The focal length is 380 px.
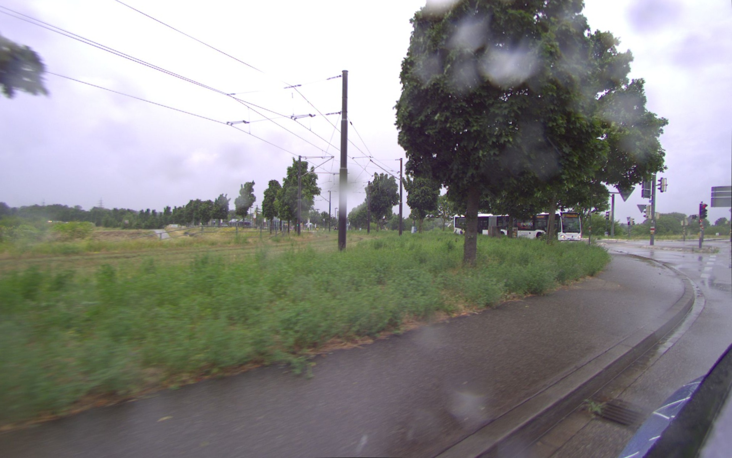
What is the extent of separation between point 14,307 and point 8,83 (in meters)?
2.71

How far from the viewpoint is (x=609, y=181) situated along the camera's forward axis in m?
18.7

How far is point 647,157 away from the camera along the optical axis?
14.9 meters

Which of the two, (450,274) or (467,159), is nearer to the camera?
(450,274)

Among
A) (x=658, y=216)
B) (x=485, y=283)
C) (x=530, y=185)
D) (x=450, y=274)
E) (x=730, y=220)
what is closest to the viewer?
(x=485, y=283)

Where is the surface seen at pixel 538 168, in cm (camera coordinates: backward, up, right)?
(-897, 128, 421)

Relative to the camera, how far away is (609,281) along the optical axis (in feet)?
28.3

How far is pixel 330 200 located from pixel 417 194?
23051mm

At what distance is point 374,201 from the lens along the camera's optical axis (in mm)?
56458

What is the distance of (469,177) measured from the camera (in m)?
8.20

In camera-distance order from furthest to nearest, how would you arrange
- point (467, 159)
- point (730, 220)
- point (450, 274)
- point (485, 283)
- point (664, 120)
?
point (730, 220), point (664, 120), point (467, 159), point (450, 274), point (485, 283)

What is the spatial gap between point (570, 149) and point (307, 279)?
680cm

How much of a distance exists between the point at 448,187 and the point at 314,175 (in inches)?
1326

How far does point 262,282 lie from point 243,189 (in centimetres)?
7001

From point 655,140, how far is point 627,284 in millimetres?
10657

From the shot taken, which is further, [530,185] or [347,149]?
[347,149]

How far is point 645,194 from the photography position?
108 ft

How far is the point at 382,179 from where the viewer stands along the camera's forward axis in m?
57.0

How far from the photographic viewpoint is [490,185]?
8.48m

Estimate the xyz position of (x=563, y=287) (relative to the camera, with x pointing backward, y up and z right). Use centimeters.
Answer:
(-747, -120, 400)

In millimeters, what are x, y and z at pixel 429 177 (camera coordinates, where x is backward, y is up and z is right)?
(-9214, 1108, 1668)

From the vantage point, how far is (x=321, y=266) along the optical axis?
7.17m
